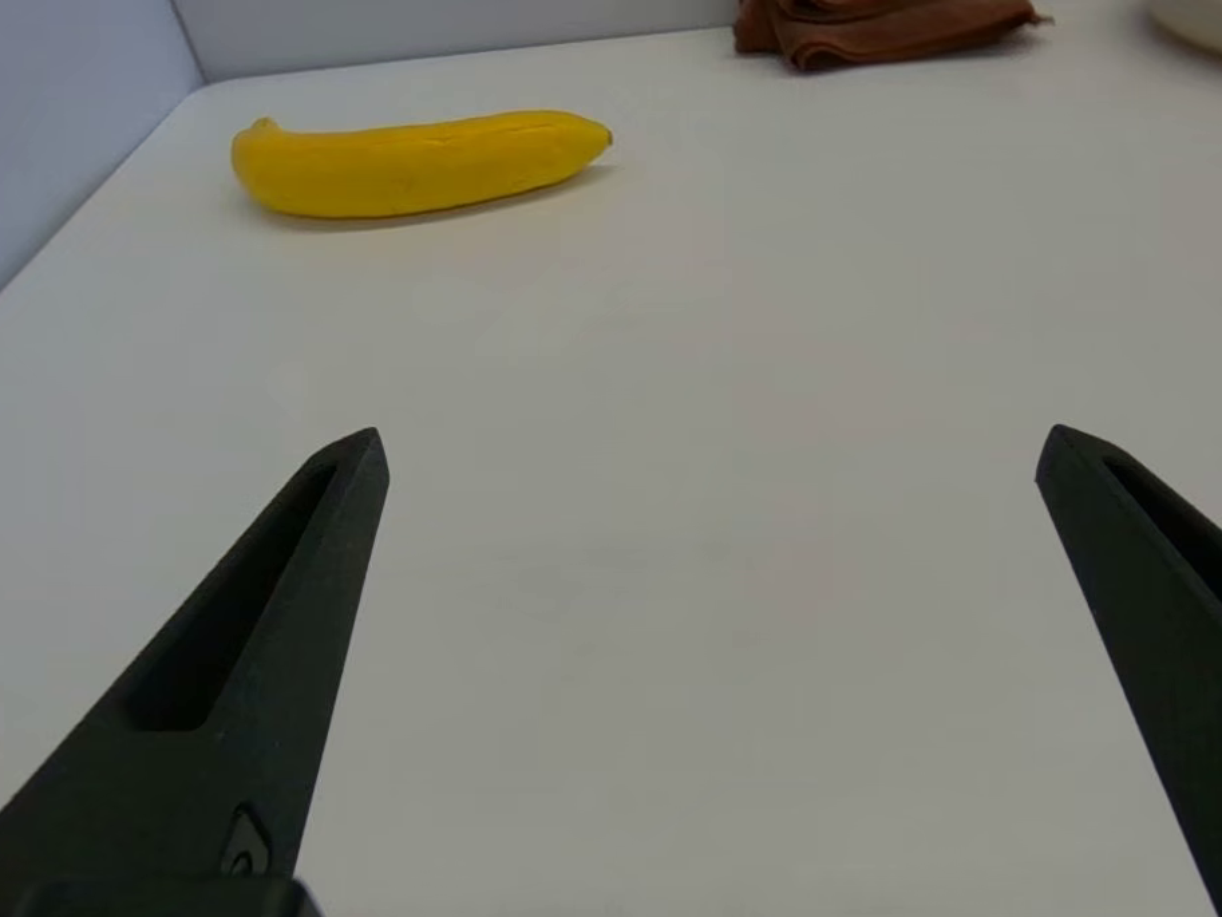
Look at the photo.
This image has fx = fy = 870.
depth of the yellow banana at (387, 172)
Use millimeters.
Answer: 385 millimeters
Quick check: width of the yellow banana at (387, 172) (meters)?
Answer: 0.038 meters
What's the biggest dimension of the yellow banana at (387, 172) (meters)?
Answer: 0.168 meters
